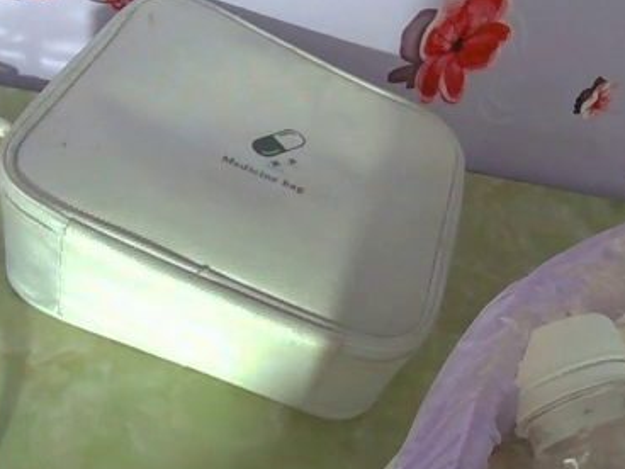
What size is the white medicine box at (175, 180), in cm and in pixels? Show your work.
Physical span ~ 25.6 cm
Edges: (28, 107), (435, 310)
Span in pixels = sqrt((435 - 28)**2 + (310 - 107)**2) = 455 px
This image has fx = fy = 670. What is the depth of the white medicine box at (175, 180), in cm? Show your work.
Depth = focal length * physical span / span in pixels = 670 * 25.6 / 455 = 37.7 cm
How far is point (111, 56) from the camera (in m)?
0.41
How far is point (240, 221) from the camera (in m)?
0.38
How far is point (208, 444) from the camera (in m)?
0.40
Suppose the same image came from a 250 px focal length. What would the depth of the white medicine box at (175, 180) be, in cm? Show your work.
Depth = focal length * physical span / span in pixels = 250 * 25.6 / 455 = 14.1 cm
